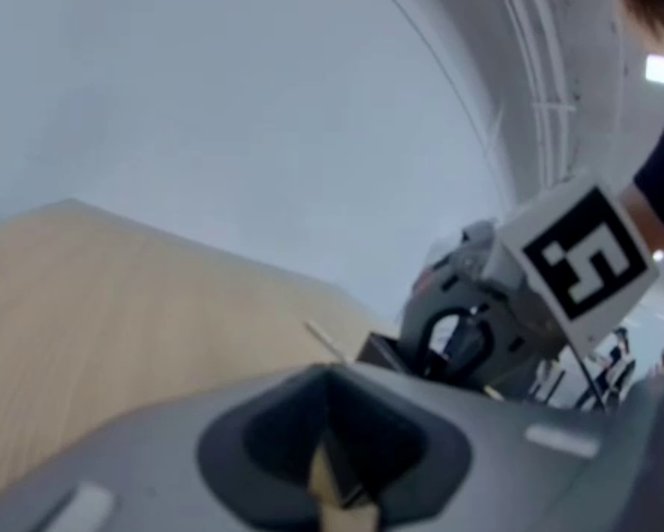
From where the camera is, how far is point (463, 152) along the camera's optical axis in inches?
50.91

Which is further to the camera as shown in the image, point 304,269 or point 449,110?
point 449,110

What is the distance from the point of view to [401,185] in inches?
41.73

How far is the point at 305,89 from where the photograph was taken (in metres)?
0.642

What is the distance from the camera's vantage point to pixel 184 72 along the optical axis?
43.2 cm

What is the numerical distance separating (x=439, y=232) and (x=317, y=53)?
4.016 feet

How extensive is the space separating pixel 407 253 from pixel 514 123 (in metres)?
1.879

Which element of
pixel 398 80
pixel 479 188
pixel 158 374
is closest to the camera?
pixel 158 374

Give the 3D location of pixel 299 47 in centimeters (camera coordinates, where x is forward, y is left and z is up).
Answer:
(56.5, 10.4, 73.4)

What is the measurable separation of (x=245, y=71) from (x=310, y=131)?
291mm

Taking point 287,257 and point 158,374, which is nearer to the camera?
point 158,374

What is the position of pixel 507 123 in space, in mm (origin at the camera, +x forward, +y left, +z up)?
(1566, -1630, 1278)

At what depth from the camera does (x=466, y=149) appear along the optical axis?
4.276 ft

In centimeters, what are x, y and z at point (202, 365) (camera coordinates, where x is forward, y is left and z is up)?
(21.0, 13.5, -10.7)

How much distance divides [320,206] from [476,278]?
0.774m

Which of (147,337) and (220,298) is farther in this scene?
(220,298)

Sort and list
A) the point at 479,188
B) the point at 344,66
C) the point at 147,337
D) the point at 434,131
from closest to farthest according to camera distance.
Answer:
the point at 147,337
the point at 344,66
the point at 434,131
the point at 479,188

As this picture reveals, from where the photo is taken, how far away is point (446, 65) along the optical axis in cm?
95.8

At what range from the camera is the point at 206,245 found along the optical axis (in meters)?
0.653

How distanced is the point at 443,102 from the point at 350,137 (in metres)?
0.745

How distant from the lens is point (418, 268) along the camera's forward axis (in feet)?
4.627

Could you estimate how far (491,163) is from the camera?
1.591 m

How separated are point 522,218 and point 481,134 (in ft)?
6.197
